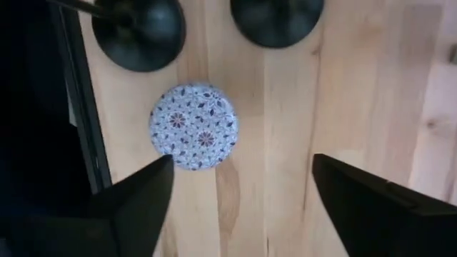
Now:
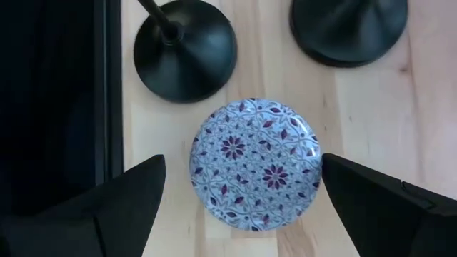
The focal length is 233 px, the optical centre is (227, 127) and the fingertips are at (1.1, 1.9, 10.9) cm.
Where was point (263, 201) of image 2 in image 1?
[198, 154]
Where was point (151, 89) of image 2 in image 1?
[113, 60]
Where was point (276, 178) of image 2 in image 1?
[206, 140]
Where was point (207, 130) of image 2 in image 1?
[159, 108]
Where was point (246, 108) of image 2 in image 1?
[186, 93]
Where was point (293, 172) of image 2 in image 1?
[217, 137]
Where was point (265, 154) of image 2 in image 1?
[199, 125]
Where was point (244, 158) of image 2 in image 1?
[185, 127]
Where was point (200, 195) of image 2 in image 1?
[157, 150]
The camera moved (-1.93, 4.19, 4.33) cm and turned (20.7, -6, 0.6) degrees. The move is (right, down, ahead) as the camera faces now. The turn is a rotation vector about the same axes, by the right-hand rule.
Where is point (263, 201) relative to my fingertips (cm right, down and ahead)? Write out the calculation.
In image 1: (198, 154)
Lens distortion: small
Without the rotation = (198, 154) rotated by (-20.7, 6, -0.6) degrees = (222, 247)
Disparity in y = 247 - 201 = 46 px
Pixels from centre = 247 - 127 = 120 px
Depth = (focal length × move down - pixels from centre × move ahead) / disparity = (233 × 4.19 - 120 × 4.33) / 46 = (976.27 - 519.6) / 46 = 456.67 / 46 = 9.9 cm
Right of the camera = (x - centre x) × depth / focal length = (263 - 227) × 9.9 / 233 = 1.5 cm
Down from the camera = (y - centre y) × depth / focal length = (201 - 127) × 9.9 / 233 = 3.1 cm
From the fingertips = (right, down, depth) - fingertips = (1.5, 3.1, 9.9) - (1.1, 1.9, 10.9) = (0.4, 1.2, -1.0) cm
Between the fingers? yes
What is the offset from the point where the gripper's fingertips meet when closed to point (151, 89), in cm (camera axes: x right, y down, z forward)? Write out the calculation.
In image 1: (113, 60)
Lens distortion: small
Without the rotation = (113, 60) rotated by (-20.7, 6, -0.6) degrees = (145, 148)
Disparity in y = 148 - 89 = 59 px
Pixels from centre = 148 - 127 = 21 px
Depth = (focal length × move down - pixels from centre × move ahead) / disparity = (233 × 4.19 - 21 × 4.33) / 59 = (976.27 - 90.93) / 59 = 885.34 / 59 = 15.0 cm
Right of the camera = (x - centre x) × depth / focal length = (151 - 227) × 15.0 / 233 = -4.9 cm
Down from the camera = (y - centre y) × depth / focal length = (89 - 127) × 15.0 / 233 = -2.4 cm
From the fingertips = (right, down, depth) - fingertips = (-4.9, -2.4, 15.0) - (1.1, 1.9, 10.9) = (-6.0, -4.3, 4.1) cm
Between the fingers? no
